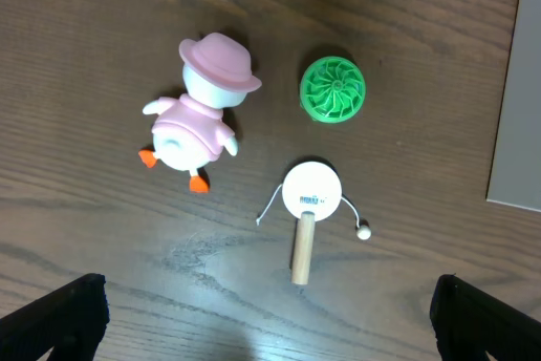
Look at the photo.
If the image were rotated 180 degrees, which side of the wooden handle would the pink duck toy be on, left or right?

Right

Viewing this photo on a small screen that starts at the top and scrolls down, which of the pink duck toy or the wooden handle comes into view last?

The wooden handle

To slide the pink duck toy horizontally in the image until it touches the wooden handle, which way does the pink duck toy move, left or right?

Right

